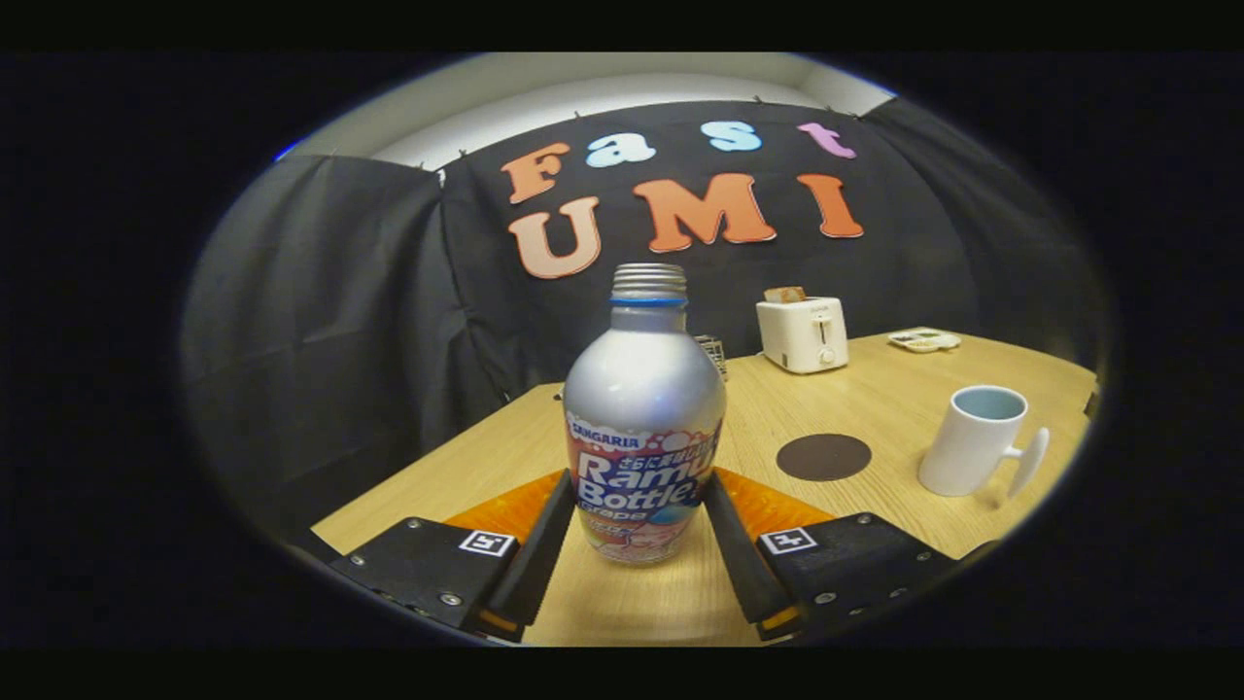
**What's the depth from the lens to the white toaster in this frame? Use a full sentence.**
From the viewpoint of this photo, the white toaster is 53.3 centimeters away.

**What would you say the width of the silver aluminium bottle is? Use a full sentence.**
The true width of the silver aluminium bottle is 5.8 centimeters.

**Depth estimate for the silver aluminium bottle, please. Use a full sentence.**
The depth of the silver aluminium bottle is 10.0 centimeters.

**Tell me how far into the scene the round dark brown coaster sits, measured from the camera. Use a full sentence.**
The camera is separated from the round dark brown coaster by 27.7 centimeters.

